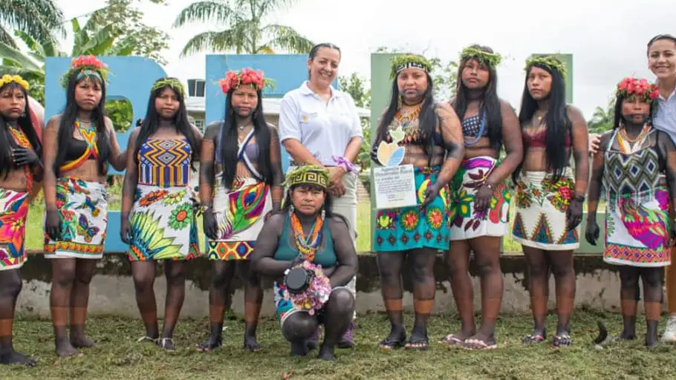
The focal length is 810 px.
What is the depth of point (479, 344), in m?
4.973
